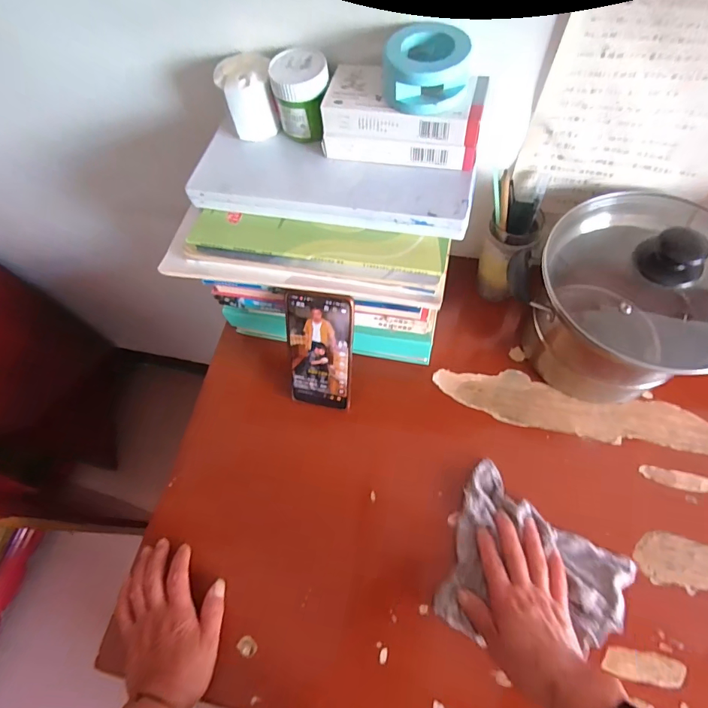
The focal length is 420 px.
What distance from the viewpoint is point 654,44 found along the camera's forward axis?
1.154ft

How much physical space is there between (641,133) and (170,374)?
5.268 ft

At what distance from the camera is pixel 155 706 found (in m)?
0.388

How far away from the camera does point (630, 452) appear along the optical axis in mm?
498

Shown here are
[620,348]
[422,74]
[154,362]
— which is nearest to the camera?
[422,74]

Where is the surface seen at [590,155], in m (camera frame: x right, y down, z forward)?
(0.253, -0.212, 0.452)

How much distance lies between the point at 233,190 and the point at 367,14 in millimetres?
986

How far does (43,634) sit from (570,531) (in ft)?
5.101

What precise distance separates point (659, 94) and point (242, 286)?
445mm

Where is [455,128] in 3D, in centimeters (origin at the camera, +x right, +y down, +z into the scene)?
(9.0, -20.1, 37.7)

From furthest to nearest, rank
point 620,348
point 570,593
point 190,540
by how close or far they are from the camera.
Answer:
point 620,348, point 190,540, point 570,593

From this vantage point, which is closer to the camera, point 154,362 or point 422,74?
point 422,74

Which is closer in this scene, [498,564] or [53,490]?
[498,564]

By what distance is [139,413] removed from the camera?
158.5 cm

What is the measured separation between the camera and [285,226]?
0.428 meters

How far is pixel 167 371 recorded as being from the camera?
1.635 metres

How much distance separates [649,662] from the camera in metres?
0.415

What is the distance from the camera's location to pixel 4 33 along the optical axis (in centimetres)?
82.4

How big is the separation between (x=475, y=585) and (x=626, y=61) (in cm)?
51.4

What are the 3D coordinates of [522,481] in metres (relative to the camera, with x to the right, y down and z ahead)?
(0.194, 0.146, 0.485)

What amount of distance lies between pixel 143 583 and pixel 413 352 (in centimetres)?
40.4

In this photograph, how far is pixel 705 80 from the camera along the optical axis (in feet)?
1.195

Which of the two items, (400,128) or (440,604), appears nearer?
(400,128)
